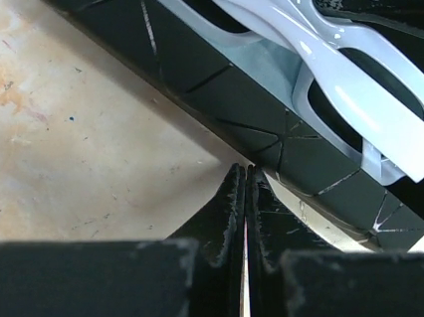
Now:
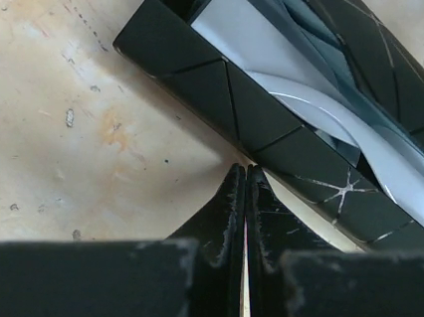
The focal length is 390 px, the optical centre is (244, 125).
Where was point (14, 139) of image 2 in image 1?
out of view
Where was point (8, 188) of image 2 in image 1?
out of view
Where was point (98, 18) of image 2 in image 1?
out of view
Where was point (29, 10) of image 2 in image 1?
out of view
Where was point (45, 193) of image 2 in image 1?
out of view
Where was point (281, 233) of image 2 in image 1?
on the gripper
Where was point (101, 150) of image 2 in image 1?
out of view
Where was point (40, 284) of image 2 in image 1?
on the gripper
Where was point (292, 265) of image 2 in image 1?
on the gripper
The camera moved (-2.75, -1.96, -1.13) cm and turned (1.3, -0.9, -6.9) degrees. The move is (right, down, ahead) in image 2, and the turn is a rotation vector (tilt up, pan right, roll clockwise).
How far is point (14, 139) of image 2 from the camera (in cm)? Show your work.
In image 1: out of view, so can't triangulate
Depth ≈ 12.8 cm
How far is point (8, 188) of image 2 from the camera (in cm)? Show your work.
In image 1: out of view, so can't triangulate
Depth ≈ 12.9 cm
